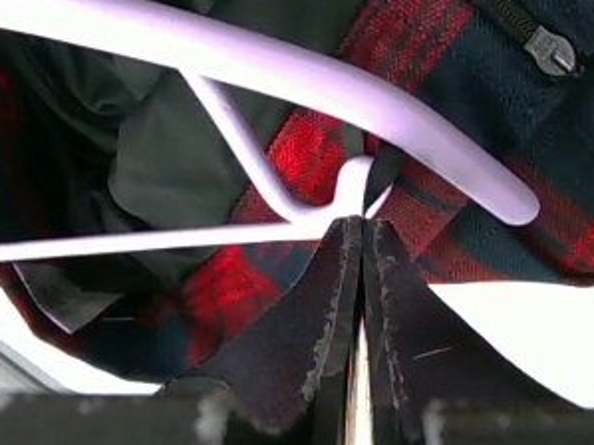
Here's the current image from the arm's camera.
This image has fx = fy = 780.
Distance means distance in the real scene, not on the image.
line length the point at (16, 44) to the point at (463, 88) ... 7.4 inches
line length the point at (573, 30) to the point at (0, 60) ... 8.6 inches
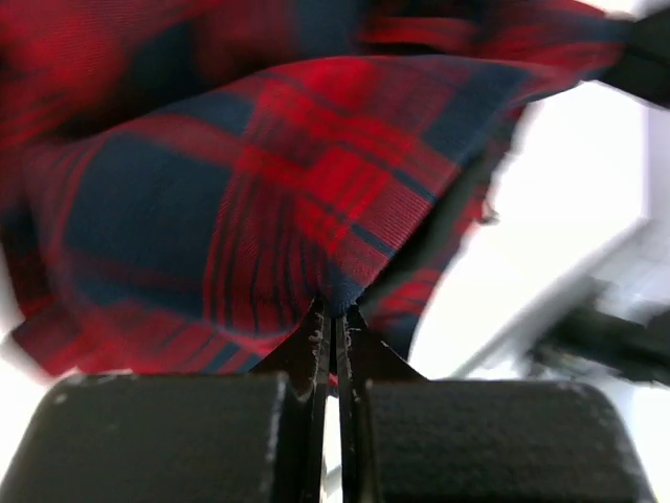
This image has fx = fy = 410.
line length the point at (222, 124) to the point at (338, 298) ... 3.0 inches
line length the point at (85, 168) to the point at (577, 333) ... 22.1 inches
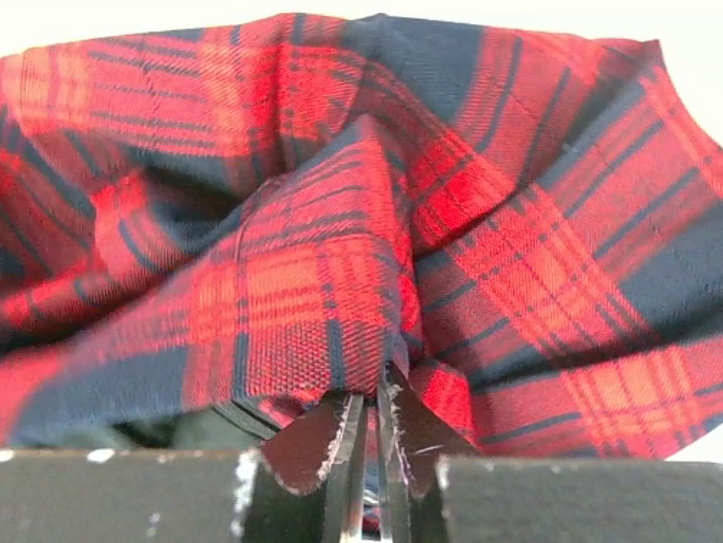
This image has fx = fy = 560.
line length the point at (177, 154) to the point at (443, 135) ... 3.7 inches
line length the point at (690, 336) to the point at (680, 48) ... 4.1 inches
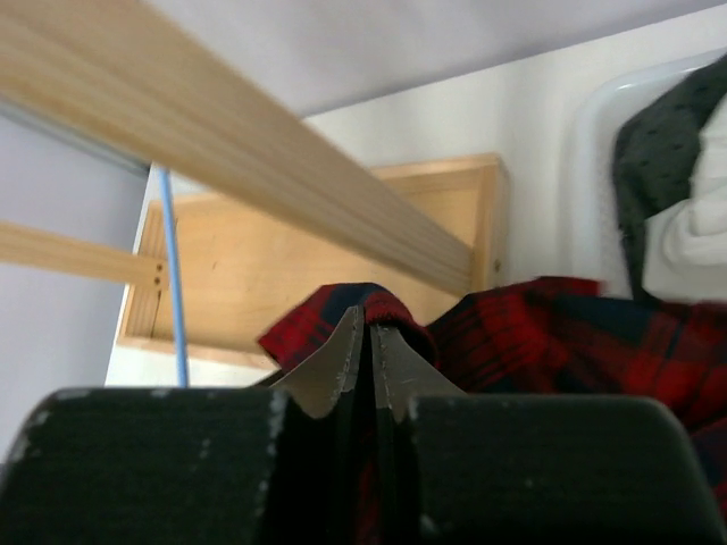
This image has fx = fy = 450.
line length the point at (186, 257) to the point at (698, 45) ... 27.9 inches
line length the point at (84, 144) to the point at (224, 311) ... 19.1 inches
